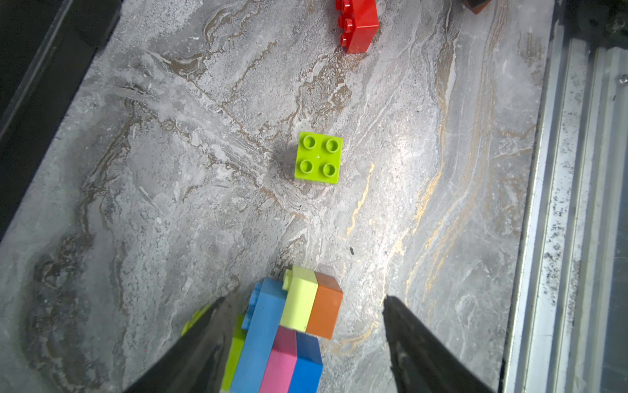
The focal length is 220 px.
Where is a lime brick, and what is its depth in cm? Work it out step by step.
Location: (318, 158)
Edge pixels: (315, 181), (322, 134)
Apparent size = √((322 - 315)² + (181 - 134)²) = 48 px
Actual size ≈ 3.1 cm
Distance from the camera = focal length × actual size / apparent size = 220 × 3.1 / 48 = 14.2 cm
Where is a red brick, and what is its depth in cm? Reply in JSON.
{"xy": [358, 25], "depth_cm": 16.9}
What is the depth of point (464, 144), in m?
0.204
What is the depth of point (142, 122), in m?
0.181
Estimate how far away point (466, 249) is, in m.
0.198
